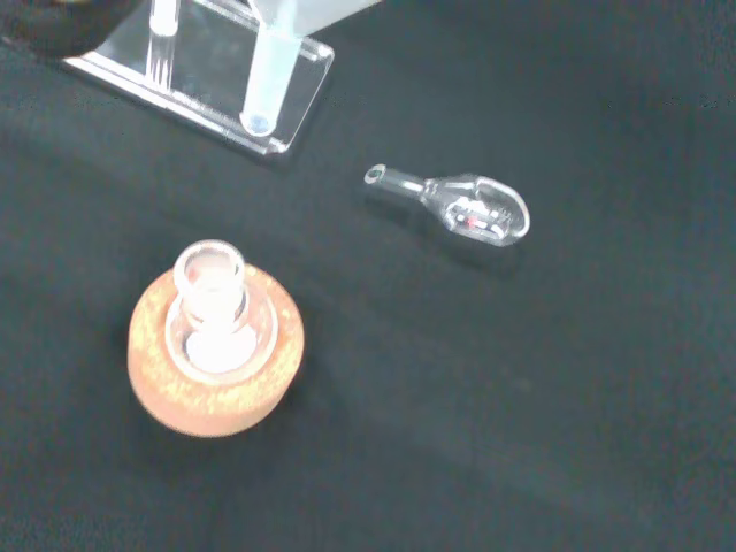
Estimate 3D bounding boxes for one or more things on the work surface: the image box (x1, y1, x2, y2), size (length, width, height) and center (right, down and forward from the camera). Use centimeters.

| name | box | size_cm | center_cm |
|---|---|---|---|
| round wooden stand | [128, 266, 304, 437] | [8.0, 7.3, 3.0] | [-7.3, 3.8, 33.7] |
| clear glass scoop | [365, 164, 530, 247] | [10.6, 3.3, 2.1] | [5.2, -4.7, 43.8] |

